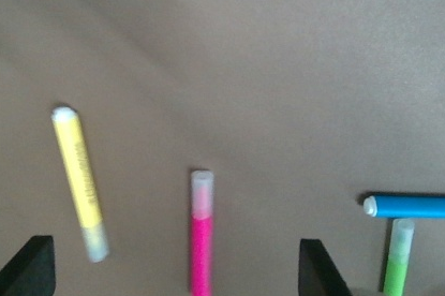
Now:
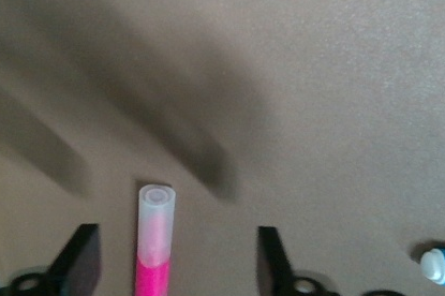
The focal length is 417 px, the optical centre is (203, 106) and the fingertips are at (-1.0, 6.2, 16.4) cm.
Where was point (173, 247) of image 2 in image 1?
[214, 207]
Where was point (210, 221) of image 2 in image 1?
[235, 190]
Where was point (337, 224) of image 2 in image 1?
[310, 186]
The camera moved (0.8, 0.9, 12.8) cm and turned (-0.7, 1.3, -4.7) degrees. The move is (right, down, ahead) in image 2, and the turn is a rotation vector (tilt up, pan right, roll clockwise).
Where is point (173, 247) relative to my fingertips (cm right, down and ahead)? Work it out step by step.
In image 1: (214, 207)
Lens distortion: small
Without the rotation = (214, 207) rotated by (0.7, -1.3, 4.7) degrees = (196, 202)
Parallax in y = 202 - 247 = -45 px
Pixels from centre = 202 - 106 = 96 px
Depth = (focal length * move down - pixels from centre * move ahead) / parallax = (417 * 0.9 - 96 * 12.8) / (-45) = (375.3 - 1228.8) / (-45) = -853.5 / (-45) = 19.0 cm
Right of the camera = (x - centre x) * depth / focal length = (173 - 203) * 19.0 / 417 = -1.4 cm
Down from the camera = (y - centre y) * depth / focal length = (247 - 106) * 19.0 / 417 = 6.4 cm
From the fingertips = (right, down, depth) - fingertips = (-1.4, 6.4, 19.0) - (-1.0, 6.2, 16.4) = (-0.4, 0.2, 2.6) cm
Is that point where the fingertips would close? no
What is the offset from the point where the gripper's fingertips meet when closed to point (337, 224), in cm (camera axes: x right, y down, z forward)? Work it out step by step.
In image 1: (310, 186)
Lens distortion: small
Without the rotation = (310, 186) rotated by (0.7, -1.3, 4.7) degrees = (293, 188)
Parallax in x = 293 - 337 = -44 px
Pixels from centre = 293 - 203 = 90 px
Depth = (focal length * move right - pixels from centre * move ahead) / parallax = (417 * 0.8 - 90 * 12.8) / (-44) = (333.6 - 1152) / (-44) = -818.4 / (-44) = 18.6 cm
Right of the camera = (x - centre x) * depth / focal length = (337 - 203) * 18.6 / 417 = 6.0 cm
Down from the camera = (y - centre y) * depth / focal length = (224 - 106) * 18.6 / 417 = 5.3 cm
From the fingertips = (right, down, depth) - fingertips = (6.0, 5.3, 18.6) - (-1.0, 6.2, 16.4) = (7.0, -0.9, 2.2) cm
Is that point where the fingertips would close? no
